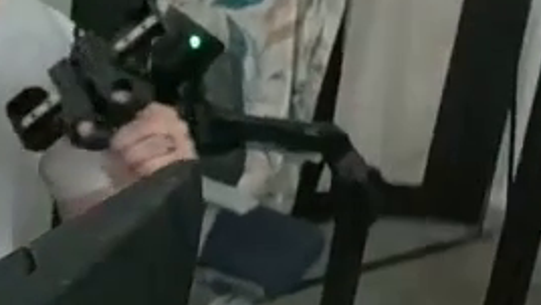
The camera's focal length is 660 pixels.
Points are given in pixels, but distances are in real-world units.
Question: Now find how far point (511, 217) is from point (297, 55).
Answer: 8.3 feet

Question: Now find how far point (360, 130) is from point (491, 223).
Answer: 3.5 feet

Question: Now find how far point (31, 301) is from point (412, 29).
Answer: 12.4 feet

